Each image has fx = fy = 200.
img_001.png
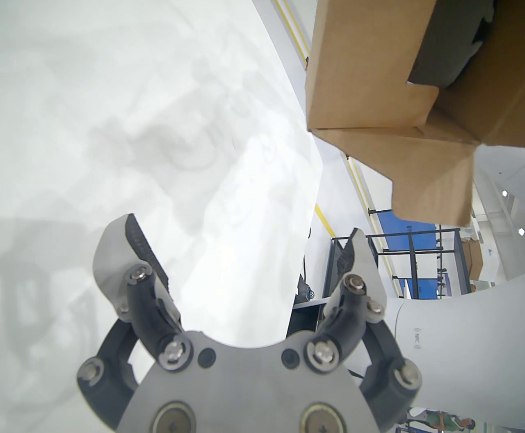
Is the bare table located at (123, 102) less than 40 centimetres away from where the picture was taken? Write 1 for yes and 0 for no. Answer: 1
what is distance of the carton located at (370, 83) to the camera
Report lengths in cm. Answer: Approx. 7.4 centimetres
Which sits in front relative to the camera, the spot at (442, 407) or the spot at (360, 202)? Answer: The spot at (442, 407)
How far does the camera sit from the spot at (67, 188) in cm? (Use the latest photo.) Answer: Approx. 14.8 centimetres
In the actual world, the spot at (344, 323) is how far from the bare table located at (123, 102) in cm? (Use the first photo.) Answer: Approx. 25.3 centimetres
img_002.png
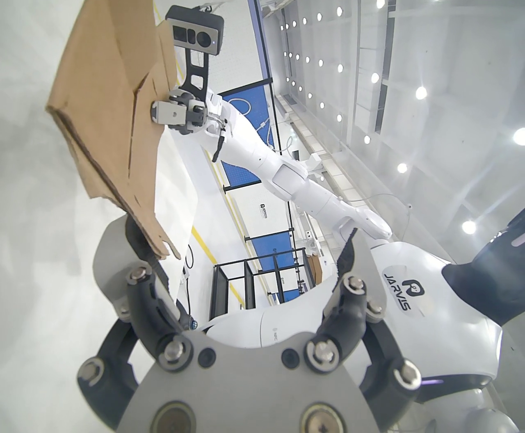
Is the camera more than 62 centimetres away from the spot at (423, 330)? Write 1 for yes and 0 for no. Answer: 0
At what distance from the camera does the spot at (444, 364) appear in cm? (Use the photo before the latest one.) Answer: Approx. 29.7 centimetres
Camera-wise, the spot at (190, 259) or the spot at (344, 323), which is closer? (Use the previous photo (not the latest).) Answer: The spot at (344, 323)
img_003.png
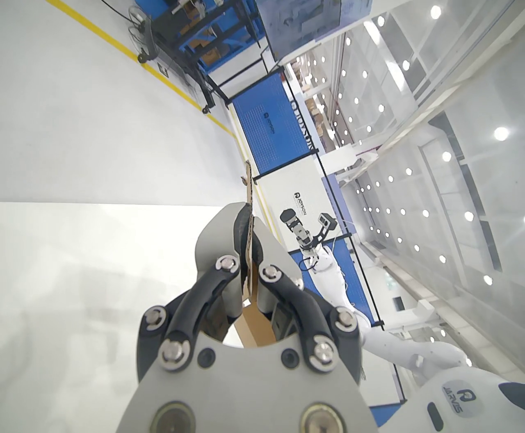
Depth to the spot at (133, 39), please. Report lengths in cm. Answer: Approx. 159.1 centimetres
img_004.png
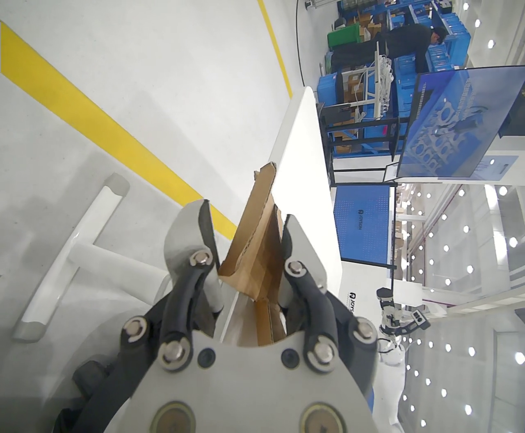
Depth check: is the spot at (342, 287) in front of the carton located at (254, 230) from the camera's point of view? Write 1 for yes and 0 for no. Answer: 0
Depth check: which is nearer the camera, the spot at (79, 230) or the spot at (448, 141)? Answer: The spot at (79, 230)
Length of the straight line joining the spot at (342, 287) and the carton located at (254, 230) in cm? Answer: Approx. 358.9 centimetres
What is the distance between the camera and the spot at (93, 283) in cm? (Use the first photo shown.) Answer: Approx. 15.4 centimetres
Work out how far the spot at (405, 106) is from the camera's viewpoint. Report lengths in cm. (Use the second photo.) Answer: Approx. 311.1 centimetres
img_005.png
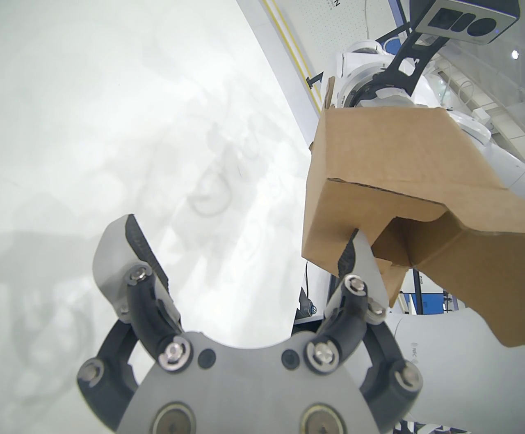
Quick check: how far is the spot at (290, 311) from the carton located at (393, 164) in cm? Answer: Approx. 38.4 centimetres
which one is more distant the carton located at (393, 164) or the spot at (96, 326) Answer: The spot at (96, 326)
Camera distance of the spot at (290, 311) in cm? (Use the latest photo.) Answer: Approx. 41.3 centimetres
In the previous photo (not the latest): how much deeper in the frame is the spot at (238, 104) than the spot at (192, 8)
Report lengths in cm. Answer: Approx. 34.8 centimetres
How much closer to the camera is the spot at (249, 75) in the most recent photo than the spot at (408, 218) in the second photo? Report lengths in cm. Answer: 322.7 centimetres
